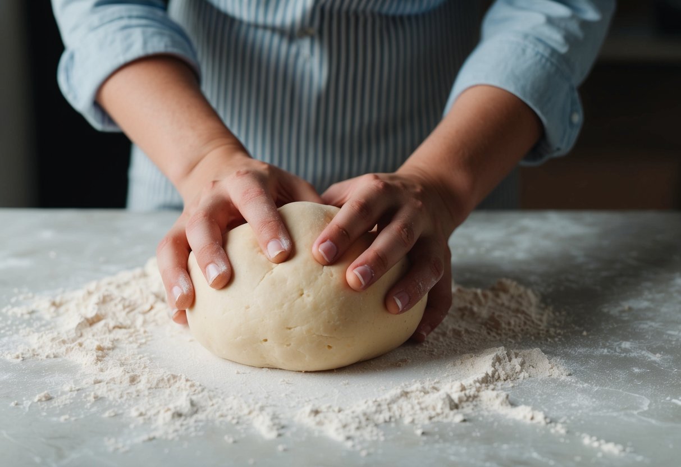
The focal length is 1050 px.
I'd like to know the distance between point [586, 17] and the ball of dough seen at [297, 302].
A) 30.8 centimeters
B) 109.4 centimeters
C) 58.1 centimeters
C
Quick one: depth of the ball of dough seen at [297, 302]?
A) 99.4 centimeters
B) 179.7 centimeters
A
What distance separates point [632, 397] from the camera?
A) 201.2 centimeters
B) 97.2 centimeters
B
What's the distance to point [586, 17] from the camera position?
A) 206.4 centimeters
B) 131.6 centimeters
B
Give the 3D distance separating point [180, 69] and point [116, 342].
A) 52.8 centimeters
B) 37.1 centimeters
B
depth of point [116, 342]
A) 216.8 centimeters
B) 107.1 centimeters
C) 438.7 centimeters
B
